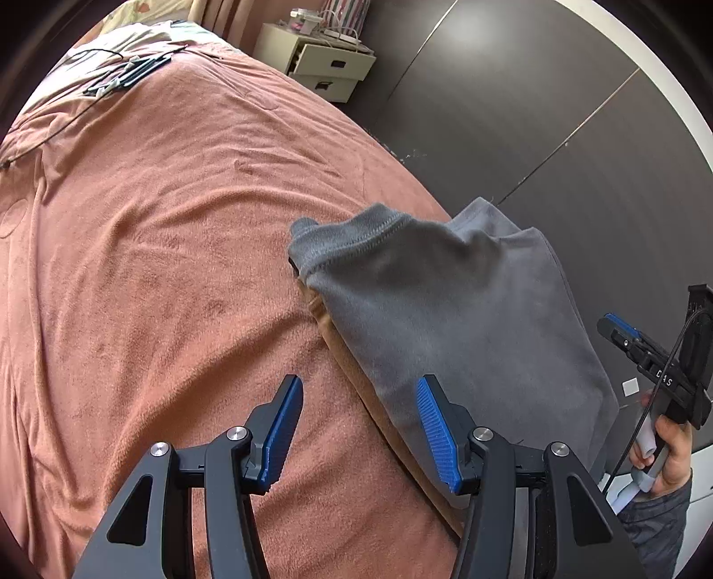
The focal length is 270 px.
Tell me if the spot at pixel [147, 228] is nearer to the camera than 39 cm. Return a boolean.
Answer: True
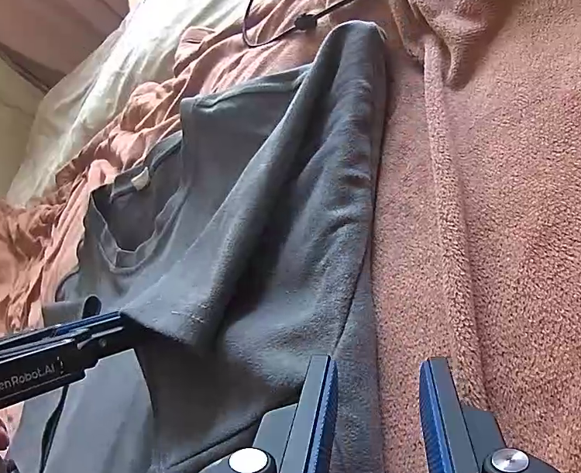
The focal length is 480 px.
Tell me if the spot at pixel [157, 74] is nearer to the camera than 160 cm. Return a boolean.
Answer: True
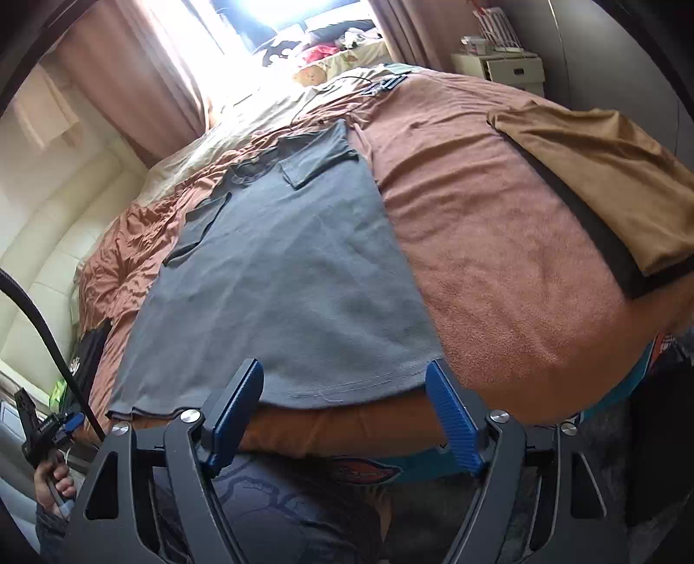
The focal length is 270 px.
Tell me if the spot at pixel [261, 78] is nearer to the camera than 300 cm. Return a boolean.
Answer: True
